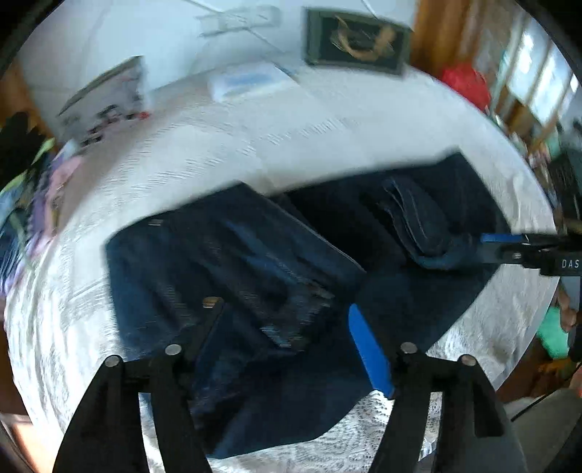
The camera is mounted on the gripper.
> What distance is there between pixel (240,163) and pixel (178,285)?
1) 21 cm
2) 15 cm
3) 10 cm
1)
> I'd like the distance from the camera to pixel (348,234).
1) 237 cm
2) 53 cm
3) 112 cm
4) 25 cm
4)
> Could you estimate how far pixel (240,163) is from the camera?
1) 22 cm
2) 33 cm
2)
> Which is farther out, pixel (136,153) or pixel (269,185)?
1) pixel (269,185)
2) pixel (136,153)
2)
> Range to pixel (178,285)?
1) 21 cm
2) 35 cm
3) 58 cm
1)
> Estimate the camera's range to pixel (228,263).
1) 51 cm
2) 23 cm
3) 15 cm
4) 34 cm
2)
> Please report the distance between the lens and pixel (267,183).
1) 62 cm
2) 31 cm
2)
> Work out how far pixel (348,234) is from pixel (136,153).
1) 31 cm
2) 44 cm
2)
